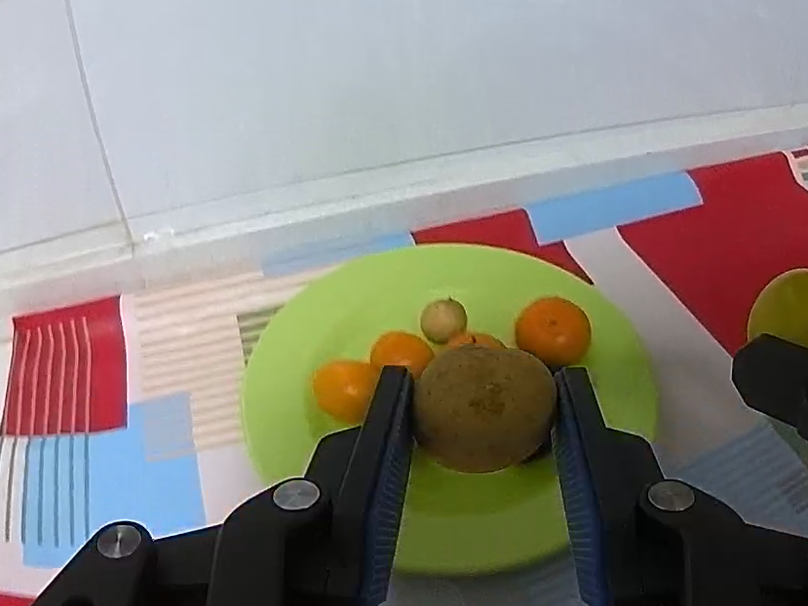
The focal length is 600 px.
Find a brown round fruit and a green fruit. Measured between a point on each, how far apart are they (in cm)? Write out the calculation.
Brown round fruit: pixel (480, 403), depth ≈ 10.4 cm
Green fruit: pixel (800, 311), depth ≈ 13.2 cm
Difference in the image plane ≈ 7.9 cm
Depth difference = 13.2 - 10.4 = 2.8 cm
Straight-line distance = √(difference in the image plane² + depth difference²) = √(7.9² + 2.8²) = 8.4 cm
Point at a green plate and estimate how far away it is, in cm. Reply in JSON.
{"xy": [465, 522], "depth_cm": 24.7}
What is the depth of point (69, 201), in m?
0.31
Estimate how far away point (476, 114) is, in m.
0.40
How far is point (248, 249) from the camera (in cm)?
37.0
